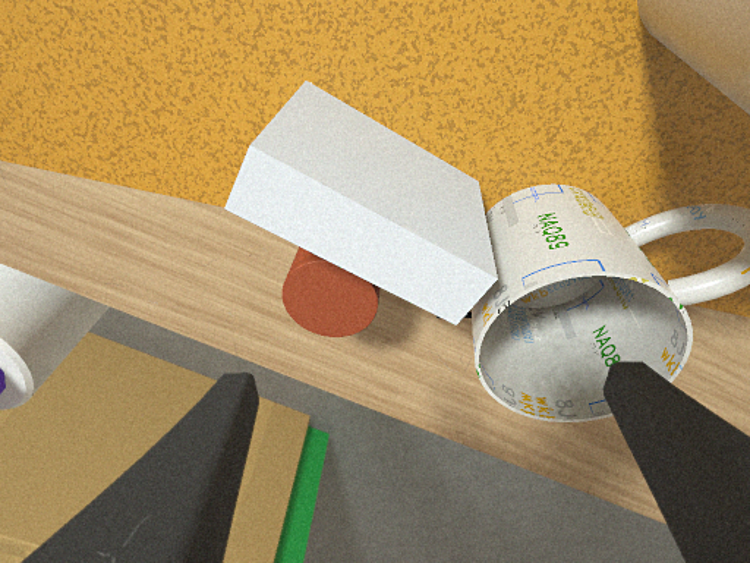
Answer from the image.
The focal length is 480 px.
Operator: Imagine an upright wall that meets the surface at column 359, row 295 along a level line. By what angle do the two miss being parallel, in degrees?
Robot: 90 degrees
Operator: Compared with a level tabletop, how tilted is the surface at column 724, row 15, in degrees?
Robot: 85 degrees
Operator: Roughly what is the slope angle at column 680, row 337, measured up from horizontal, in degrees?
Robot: 88 degrees
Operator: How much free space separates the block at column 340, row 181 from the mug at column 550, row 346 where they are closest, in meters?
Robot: 0.009 meters
